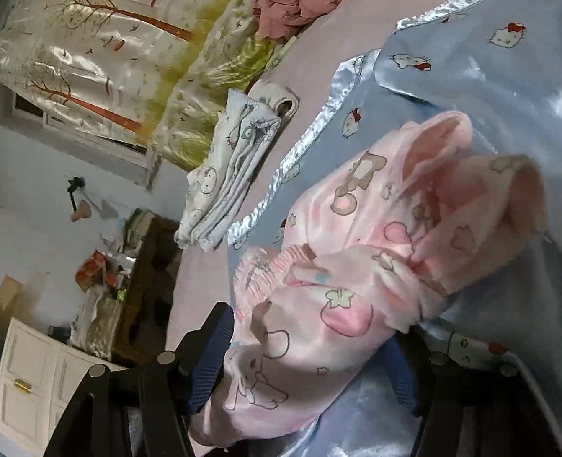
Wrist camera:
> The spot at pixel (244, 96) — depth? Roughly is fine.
about 412 millimetres
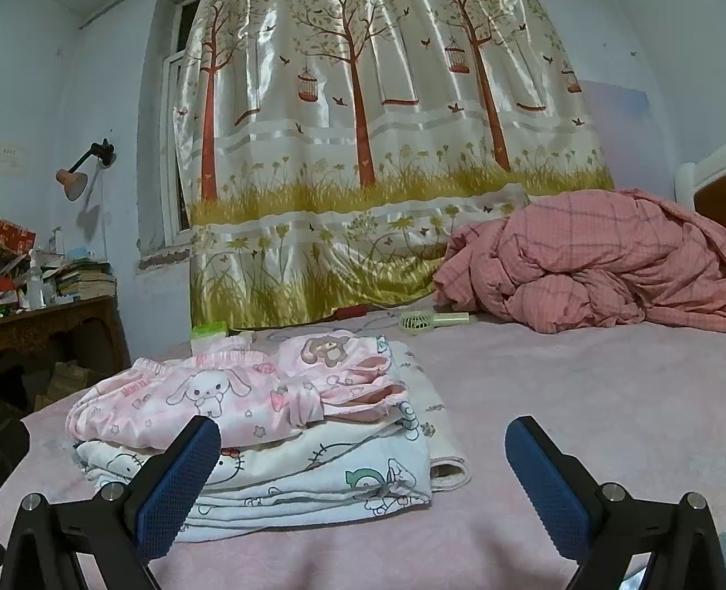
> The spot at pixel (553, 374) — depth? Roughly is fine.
about 409 millimetres
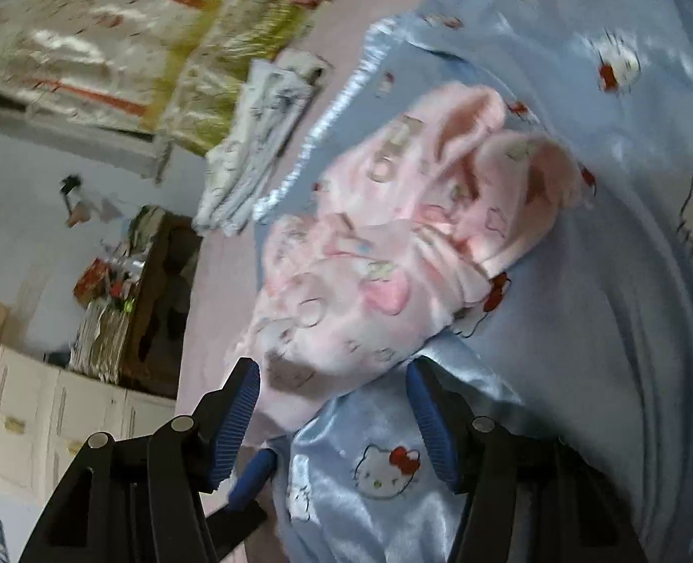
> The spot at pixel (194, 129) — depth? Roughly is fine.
about 999 millimetres
